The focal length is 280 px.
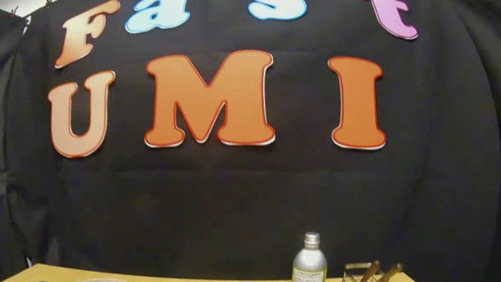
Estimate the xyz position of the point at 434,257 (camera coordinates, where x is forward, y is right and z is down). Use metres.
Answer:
(0.638, 0.569, 0.347)

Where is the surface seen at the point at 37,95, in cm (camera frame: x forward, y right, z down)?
(88.2, -83.0, -28.6)

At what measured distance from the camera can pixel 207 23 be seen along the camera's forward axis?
0.829 meters

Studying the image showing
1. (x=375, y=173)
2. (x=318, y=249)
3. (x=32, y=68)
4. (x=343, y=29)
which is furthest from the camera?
(x=32, y=68)

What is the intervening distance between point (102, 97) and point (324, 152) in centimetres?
71.2

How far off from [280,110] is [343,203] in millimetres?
330

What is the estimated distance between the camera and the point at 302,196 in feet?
2.341

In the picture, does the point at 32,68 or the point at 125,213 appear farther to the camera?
the point at 32,68

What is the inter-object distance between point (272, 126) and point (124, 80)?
1.639 feet

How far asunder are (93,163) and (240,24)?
685mm

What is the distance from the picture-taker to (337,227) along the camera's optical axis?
690 mm

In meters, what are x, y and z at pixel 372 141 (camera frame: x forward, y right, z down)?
(0.726, 0.332, -0.015)

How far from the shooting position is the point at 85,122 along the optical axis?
831 millimetres

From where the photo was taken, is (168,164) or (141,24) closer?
(168,164)

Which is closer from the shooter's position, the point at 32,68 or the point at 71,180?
the point at 71,180

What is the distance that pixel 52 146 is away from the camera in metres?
0.838

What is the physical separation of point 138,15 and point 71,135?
55.2 cm

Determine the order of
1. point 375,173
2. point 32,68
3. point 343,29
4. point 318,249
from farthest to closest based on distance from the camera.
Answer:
point 32,68 > point 343,29 > point 375,173 > point 318,249

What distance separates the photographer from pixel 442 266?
0.628 metres

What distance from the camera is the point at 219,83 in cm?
78.6

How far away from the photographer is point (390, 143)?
0.719 metres

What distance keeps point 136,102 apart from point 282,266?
2.303ft

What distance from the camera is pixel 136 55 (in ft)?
2.752
